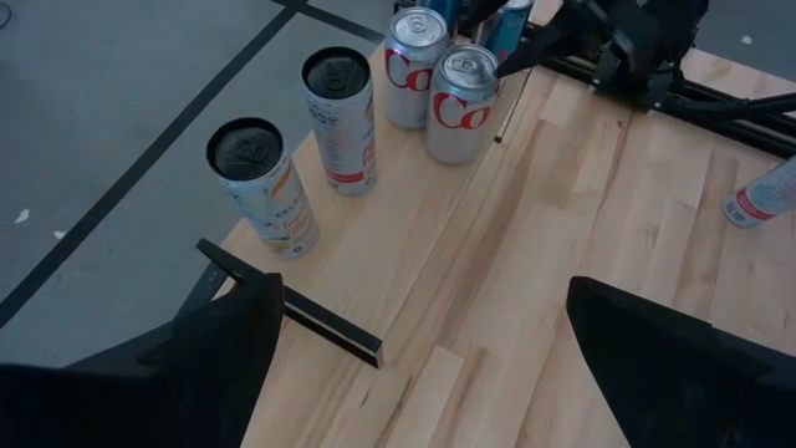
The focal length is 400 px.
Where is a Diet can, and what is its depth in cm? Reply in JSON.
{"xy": [465, 85], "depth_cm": 36.0}
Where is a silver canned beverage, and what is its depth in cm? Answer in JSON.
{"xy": [764, 199], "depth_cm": 55.7}
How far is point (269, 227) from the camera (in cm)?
34.1
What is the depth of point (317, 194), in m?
0.445
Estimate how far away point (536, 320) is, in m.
0.543
